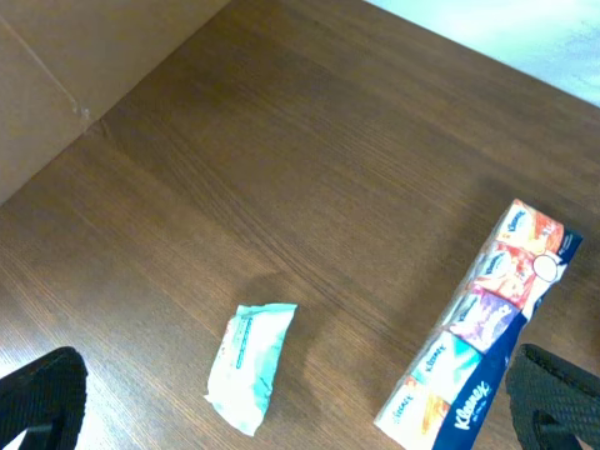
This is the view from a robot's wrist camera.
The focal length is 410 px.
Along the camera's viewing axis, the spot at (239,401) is 37.6 centimeters out.
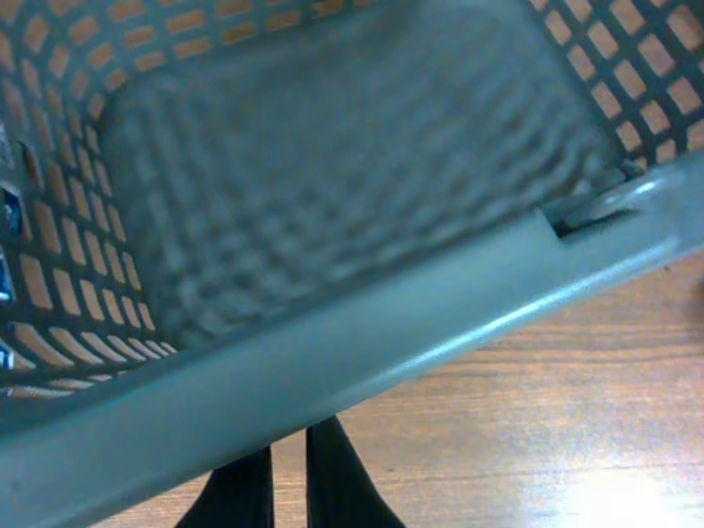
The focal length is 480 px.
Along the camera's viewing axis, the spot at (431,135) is 37.4 centimeters out.
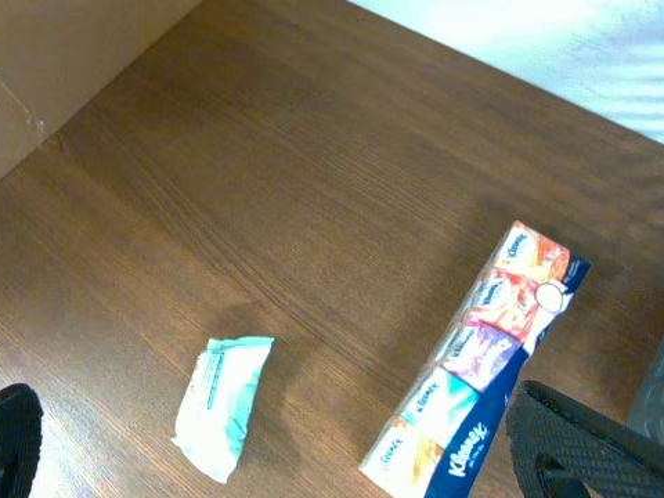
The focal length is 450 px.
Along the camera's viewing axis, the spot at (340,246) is 49.0 centimeters out.
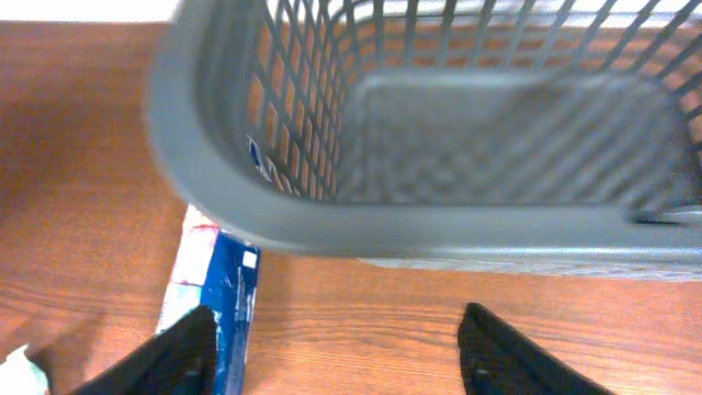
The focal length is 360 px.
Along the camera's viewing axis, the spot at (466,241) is 10.1 centimeters out.
